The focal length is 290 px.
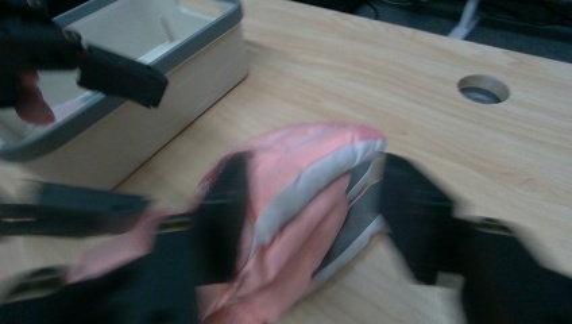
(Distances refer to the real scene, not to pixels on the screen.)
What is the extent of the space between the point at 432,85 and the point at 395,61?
0.194ft

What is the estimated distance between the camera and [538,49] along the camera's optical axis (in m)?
1.265

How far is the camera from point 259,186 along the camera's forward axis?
164 millimetres

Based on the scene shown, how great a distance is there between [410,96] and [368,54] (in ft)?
0.300

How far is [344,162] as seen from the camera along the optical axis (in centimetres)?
17.5

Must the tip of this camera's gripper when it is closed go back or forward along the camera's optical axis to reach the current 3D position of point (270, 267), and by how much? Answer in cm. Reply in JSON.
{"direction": "forward", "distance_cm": 3.9}

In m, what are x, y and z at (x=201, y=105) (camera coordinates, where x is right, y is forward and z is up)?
(-0.093, 0.327, 0.062)

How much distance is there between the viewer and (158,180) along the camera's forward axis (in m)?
0.285

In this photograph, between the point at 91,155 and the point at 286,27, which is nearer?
the point at 91,155

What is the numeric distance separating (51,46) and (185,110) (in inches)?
7.10

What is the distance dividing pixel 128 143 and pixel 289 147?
17.2cm

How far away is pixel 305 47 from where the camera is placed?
0.400m

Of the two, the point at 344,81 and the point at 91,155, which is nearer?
the point at 91,155

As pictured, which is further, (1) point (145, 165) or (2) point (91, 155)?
(1) point (145, 165)

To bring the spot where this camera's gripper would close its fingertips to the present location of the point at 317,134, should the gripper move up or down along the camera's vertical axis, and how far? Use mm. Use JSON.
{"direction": "up", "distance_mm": 24}

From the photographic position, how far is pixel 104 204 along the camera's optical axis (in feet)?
0.351

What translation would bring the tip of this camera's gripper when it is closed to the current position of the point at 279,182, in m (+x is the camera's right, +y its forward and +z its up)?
(-0.012, 0.051, -0.005)

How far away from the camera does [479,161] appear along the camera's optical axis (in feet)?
0.851

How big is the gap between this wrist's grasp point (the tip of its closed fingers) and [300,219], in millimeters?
58

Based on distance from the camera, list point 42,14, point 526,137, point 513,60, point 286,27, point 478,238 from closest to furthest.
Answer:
point 478,238
point 42,14
point 526,137
point 513,60
point 286,27

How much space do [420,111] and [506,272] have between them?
10.94 inches

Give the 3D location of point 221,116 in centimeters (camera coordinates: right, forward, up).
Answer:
(-7.2, 33.2, 5.1)

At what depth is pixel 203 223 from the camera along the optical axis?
0.227 ft

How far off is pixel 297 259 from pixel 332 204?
38mm

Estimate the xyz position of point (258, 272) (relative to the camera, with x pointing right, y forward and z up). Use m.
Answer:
(-0.014, 0.148, -0.056)

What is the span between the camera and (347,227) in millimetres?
203

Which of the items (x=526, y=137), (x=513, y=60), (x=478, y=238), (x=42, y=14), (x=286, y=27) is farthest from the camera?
(x=286, y=27)
